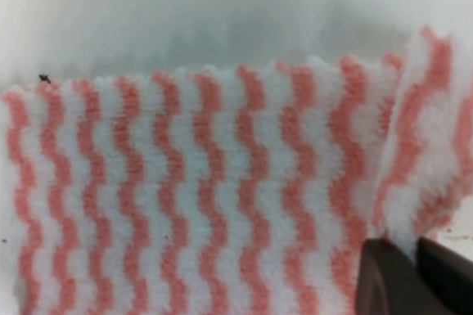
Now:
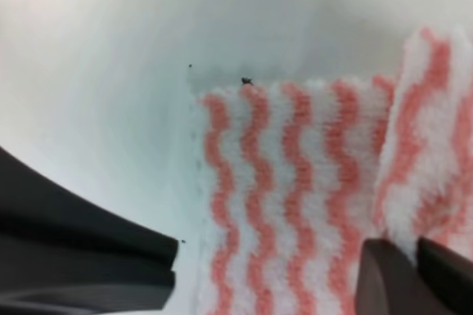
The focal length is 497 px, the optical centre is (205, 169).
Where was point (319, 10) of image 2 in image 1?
[112, 9]
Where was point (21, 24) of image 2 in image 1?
out of view
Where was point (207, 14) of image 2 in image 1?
[11, 21]
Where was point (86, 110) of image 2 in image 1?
out of view
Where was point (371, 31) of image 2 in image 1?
[160, 26]
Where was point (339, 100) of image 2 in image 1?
[125, 95]
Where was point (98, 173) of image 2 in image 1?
out of view
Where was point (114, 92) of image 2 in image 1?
out of view
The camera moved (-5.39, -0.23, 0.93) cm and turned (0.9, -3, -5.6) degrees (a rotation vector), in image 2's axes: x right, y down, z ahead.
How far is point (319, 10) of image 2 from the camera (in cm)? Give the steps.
In image 1: (112, 9)
Lens distortion: small
Without the rotation = (112, 9) rotated by (-0.9, 3, 5.6) degrees = (154, 12)
Parallax in x = 154 - 319 = -165 px
Pixels from centre = 154 - 205 = -51 px
Depth = (focal length · move right - pixels from centre · move ahead) / parallax = (497 · (-5.39) - (-51) · 0.93) / (-165) = (-2678.83 - (-47.43)) / (-165) = -2631.4 / (-165) = 15.9 cm
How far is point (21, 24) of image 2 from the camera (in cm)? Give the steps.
In image 1: out of view, so can't triangulate
Depth ≈ 19.0 cm
